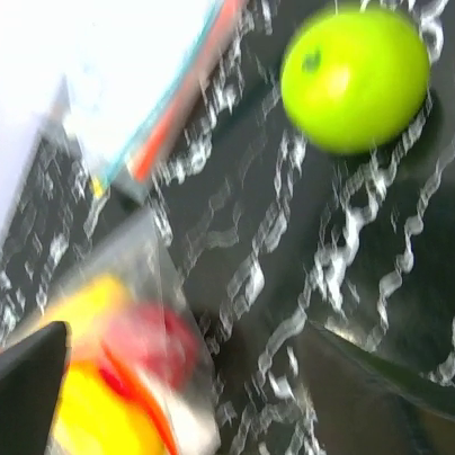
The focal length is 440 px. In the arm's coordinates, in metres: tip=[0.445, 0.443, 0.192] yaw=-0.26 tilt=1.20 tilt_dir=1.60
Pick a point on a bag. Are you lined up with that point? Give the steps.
Bag: pixel (116, 417)
Where the gripper would land if lowered straight down: (345, 353)
Gap right in the picture ≈ -0.157 m
Gap up in the picture ≈ -0.042 m
Picture right, in the arm's axes = (cos(yaw), sin(yaw)) = (cos(-0.26), sin(-0.26)) = (0.966, -0.257)
Picture up, in the arm's axes = (-sin(yaw), cos(yaw)) = (0.257, 0.966)
Move = gap right × picture right + gap up × picture up = -0.157 × (0.966, -0.257) + (-0.042) × (0.257, 0.966) = (-0.162, 0.000) m
Goal = tip + move = (0.445, 0.443) + (-0.162, 0.000) = (0.283, 0.443) m
Distance to move = √((-0.162)² + 0.000²) = 0.162 m
Lined up (within 0.02 m)? 0.162 ≥ 0.02, so no
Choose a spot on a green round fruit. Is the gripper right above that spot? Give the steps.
Green round fruit: pixel (356, 77)
Where the gripper would land if lowered straight down: (345, 353)
Gap right in the picture ≈ 0.043 m
Gap up in the picture ≈ 0.141 m
Picture right, in the arm's axes = (cos(yaw), sin(yaw)) = (cos(-0.26), sin(-0.26)) = (0.966, -0.257)
Picture up, in the arm's axes = (-sin(yaw), cos(yaw)) = (0.257, 0.966)
Move = gap right × picture right + gap up × picture up = 0.043 × (0.966, -0.257) + 0.141 × (0.257, 0.966) = (0.078, 0.125) m
Goal = tip + move = (0.445, 0.443) + (0.078, 0.125) = (0.523, 0.568) m
Distance to move = √(0.078² + 0.125²) = 0.147 m
Lined up (within 0.02 m)? 0.147 ≥ 0.02, so no
